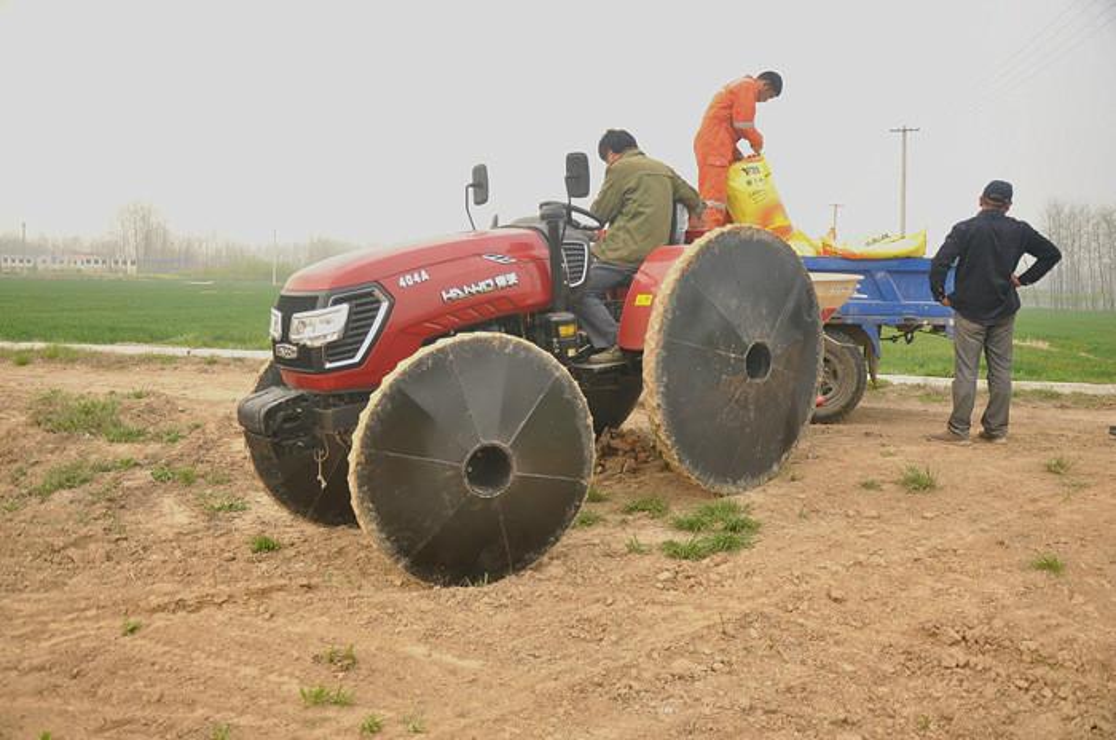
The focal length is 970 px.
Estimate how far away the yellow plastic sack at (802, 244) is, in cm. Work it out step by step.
Edge pixels: (790, 232), (821, 253)
Physical size: about 36.7 cm
Size in pixels = sqrt((821 - 790)^2 + (253 - 232)^2) = 37 px
Depth = focal length * physical size / size in pixels = 970 * 36.7 / 37 = 962.1 cm
